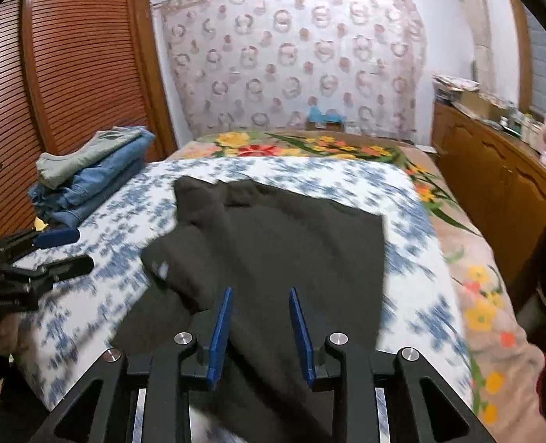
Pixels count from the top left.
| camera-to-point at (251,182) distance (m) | 0.351 |
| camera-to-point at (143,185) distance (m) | 0.426 |
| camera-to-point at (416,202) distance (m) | 0.315 |
